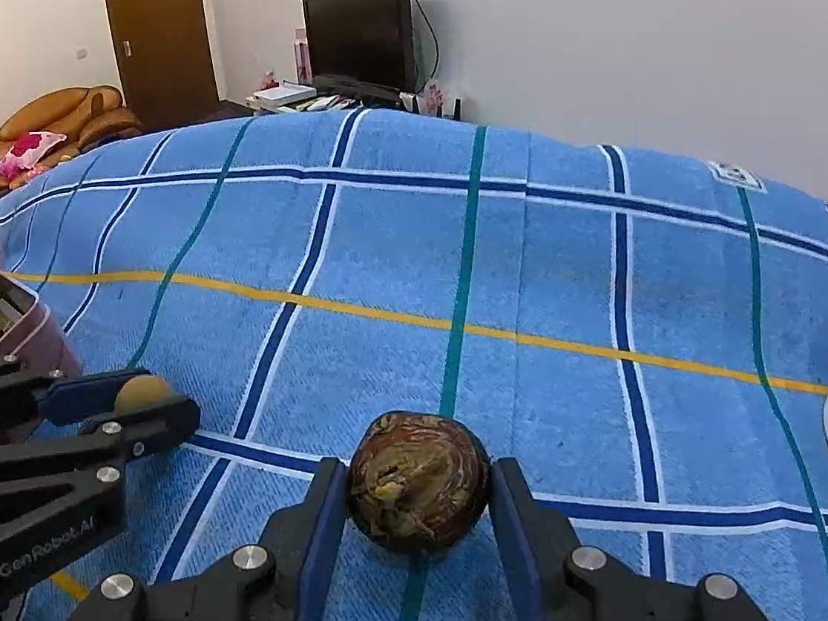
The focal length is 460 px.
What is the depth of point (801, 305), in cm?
17.5
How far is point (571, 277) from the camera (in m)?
0.20
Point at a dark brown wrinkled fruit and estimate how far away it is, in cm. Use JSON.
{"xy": [419, 483], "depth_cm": 10.9}
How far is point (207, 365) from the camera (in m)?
0.19
